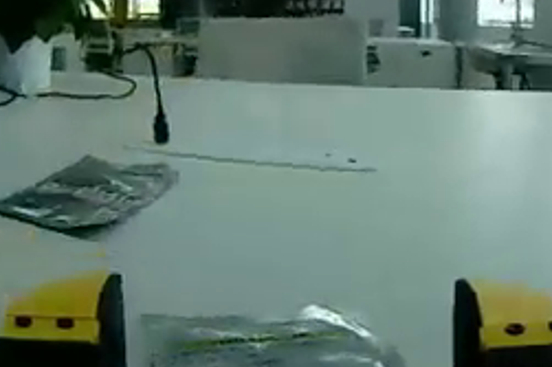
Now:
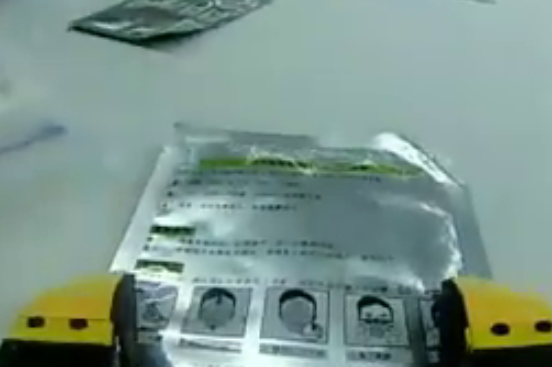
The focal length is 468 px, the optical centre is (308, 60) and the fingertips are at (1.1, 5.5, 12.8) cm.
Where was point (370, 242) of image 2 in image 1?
out of view
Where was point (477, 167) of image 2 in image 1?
[389, 319]
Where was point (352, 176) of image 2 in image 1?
[296, 343]
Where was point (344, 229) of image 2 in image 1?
out of view
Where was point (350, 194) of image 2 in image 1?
[300, 356]
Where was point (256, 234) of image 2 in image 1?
out of view
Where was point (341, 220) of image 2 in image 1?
out of view
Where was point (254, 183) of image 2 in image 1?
[220, 359]
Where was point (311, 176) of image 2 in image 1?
[264, 348]
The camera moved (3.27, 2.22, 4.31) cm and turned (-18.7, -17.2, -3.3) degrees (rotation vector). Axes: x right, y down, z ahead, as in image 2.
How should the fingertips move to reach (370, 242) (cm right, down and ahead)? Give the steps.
Match in image 1: out of view, so can't triangulate
Depth by eye ≈ 13.6 cm
Right of the camera ≈ 1.9 cm
Down from the camera ≈ 5.7 cm
Offset = (right, down, depth) - fingertips = (1.9, 5.7, 13.6) - (1.1, 5.5, 12.8) = (0.8, 0.2, 0.8) cm
Between the fingers? maybe
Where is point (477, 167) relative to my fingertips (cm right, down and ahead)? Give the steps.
Match in image 1: (389, 319)
Lens distortion: too large to triangulate
Depth by eye ≈ 18.0 cm
Right of the camera ≈ 7.0 cm
Down from the camera ≈ 4.4 cm
Offset = (right, down, depth) - fingertips = (7.0, 4.4, 18.0) - (1.1, 5.5, 12.8) = (5.9, -1.1, 5.2) cm
Between the fingers? no
